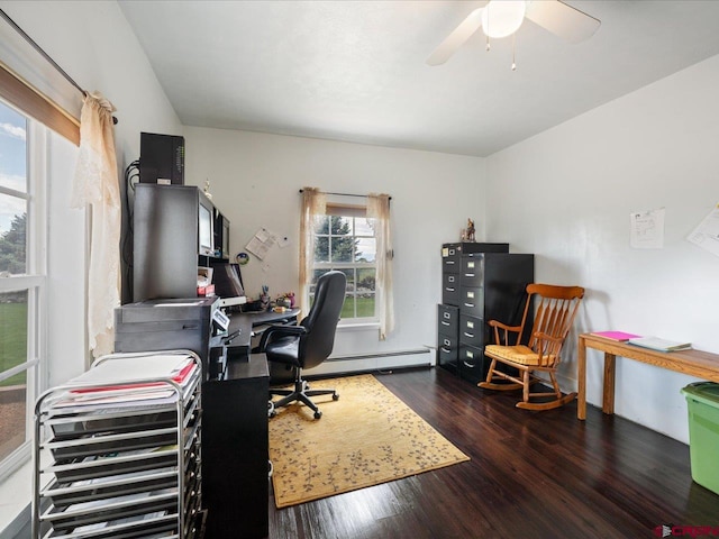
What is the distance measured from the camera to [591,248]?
9.20ft

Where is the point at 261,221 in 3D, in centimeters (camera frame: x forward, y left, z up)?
(331, 104, 51)

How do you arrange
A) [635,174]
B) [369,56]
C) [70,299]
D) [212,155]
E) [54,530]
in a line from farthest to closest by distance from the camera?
1. [212,155]
2. [635,174]
3. [369,56]
4. [70,299]
5. [54,530]

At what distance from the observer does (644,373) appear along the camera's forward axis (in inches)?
93.9

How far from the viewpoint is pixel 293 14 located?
5.54 feet

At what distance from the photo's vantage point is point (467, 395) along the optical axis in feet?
9.66

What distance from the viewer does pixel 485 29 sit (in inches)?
55.3

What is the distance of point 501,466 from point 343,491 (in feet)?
3.21

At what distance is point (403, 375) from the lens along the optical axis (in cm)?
349

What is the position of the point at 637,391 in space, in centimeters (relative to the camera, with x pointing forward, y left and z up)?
(242, -216, -95)

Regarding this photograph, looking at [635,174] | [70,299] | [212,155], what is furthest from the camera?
[212,155]

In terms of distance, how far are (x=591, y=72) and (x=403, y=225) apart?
6.94ft

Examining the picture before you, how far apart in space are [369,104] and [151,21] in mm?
1564

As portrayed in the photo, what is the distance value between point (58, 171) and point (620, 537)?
2918mm

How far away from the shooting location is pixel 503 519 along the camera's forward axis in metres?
1.51

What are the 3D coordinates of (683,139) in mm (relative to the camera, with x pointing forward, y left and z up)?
(2182, -2265, 907)

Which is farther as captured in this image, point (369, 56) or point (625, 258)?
point (625, 258)

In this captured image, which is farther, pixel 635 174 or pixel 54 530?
pixel 635 174

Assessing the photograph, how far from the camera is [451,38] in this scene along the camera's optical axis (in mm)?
1538

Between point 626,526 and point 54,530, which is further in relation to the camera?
point 626,526

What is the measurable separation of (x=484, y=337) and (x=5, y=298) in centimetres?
331

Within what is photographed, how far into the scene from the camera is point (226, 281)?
2.52m

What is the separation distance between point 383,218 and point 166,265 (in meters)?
2.45
